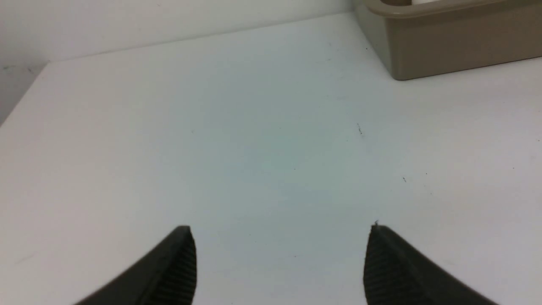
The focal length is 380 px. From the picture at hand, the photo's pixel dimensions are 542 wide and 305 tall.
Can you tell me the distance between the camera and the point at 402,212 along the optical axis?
0.289 metres

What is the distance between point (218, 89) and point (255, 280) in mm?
258

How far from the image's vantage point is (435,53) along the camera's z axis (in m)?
0.378

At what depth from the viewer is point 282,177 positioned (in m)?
0.333

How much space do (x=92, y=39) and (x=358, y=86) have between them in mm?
391

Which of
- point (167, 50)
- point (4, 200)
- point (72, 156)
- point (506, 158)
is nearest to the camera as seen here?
point (506, 158)

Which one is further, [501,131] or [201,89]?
[201,89]

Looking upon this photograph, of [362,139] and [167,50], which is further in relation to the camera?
[167,50]

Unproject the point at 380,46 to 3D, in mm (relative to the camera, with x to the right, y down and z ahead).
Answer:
(115, -118, 409)

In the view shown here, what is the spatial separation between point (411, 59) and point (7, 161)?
0.434 m

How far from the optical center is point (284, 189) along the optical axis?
0.322 metres

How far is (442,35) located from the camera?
0.359m

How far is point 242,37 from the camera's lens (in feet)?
1.792

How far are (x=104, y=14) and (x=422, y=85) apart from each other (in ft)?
1.407

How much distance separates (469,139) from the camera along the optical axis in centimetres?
33.4

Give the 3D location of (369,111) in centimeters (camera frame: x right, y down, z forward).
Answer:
(9.7, -4.6, 38.2)

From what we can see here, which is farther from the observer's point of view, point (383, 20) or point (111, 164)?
point (111, 164)

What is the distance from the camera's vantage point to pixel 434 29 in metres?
0.352

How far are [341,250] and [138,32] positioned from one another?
44.6 centimetres

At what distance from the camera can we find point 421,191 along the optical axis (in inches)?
11.82

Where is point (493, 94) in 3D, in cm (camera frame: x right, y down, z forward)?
(21.4, -6.1, 37.3)

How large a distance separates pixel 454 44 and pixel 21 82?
60.5 centimetres

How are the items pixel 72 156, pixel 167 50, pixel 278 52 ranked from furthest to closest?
pixel 167 50 > pixel 278 52 > pixel 72 156
